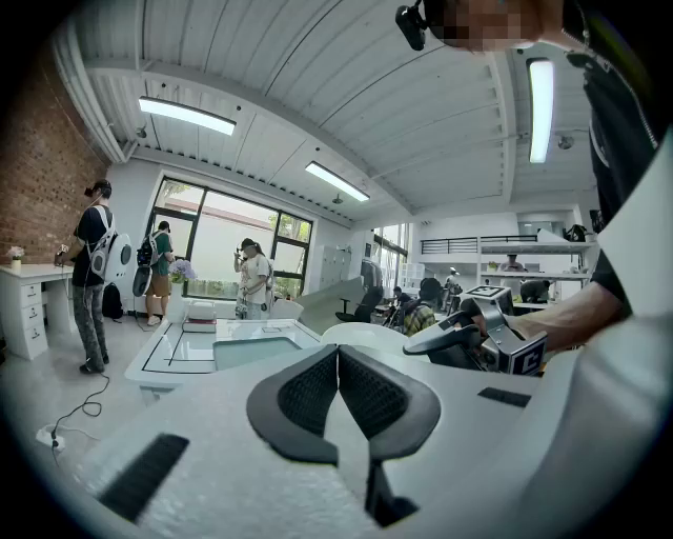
- Which is at less depth: the spot at (303, 233) or the spot at (197, 182)? Reply in plain English.
- Out of the spot at (303, 233) and the spot at (197, 182), closest to the camera is the spot at (197, 182).
- Which is at less depth: the spot at (412, 207) or the spot at (263, 328)? Reply in plain English.
- Out of the spot at (412, 207) and the spot at (263, 328), closest to the camera is the spot at (263, 328).
- Which is at less depth: the spot at (383, 155) or the spot at (392, 259)? Reply in plain English.
- Out of the spot at (383, 155) and the spot at (392, 259), closest to the camera is the spot at (383, 155).
- Give me the depth of the spot at (253, 168). Reply in plain English.
- The depth of the spot at (253, 168) is 2.49 meters.
- How far is the spot at (197, 182) to the spot at (383, 155)? Reply in plain English.
- Measured point to point, the spot at (197, 182) and the spot at (383, 155) are 3.41 meters apart.
